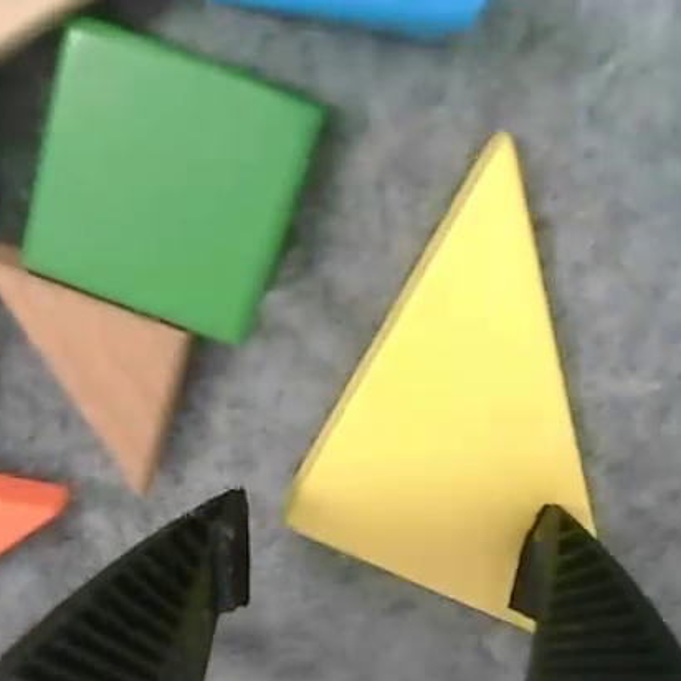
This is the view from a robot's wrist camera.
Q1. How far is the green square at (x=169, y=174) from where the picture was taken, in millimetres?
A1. 107 mm

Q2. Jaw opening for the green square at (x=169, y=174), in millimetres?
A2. 37 mm

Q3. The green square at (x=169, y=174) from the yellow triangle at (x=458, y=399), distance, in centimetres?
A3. 6.0 cm

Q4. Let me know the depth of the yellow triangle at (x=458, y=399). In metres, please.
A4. 0.127 m

